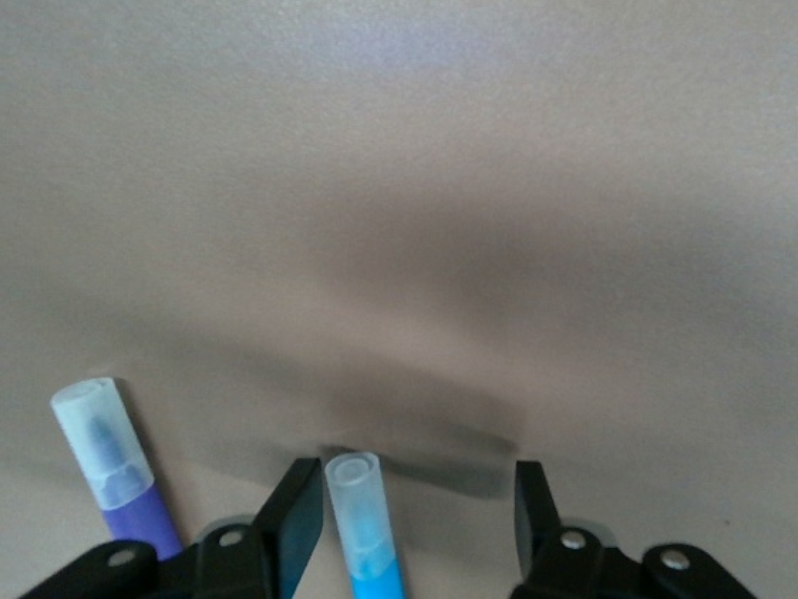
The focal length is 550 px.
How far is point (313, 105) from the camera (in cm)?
12.9
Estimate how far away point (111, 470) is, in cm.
15.2
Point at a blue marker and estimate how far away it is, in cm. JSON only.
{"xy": [352, 473], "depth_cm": 15.2}
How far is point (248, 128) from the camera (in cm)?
13.1
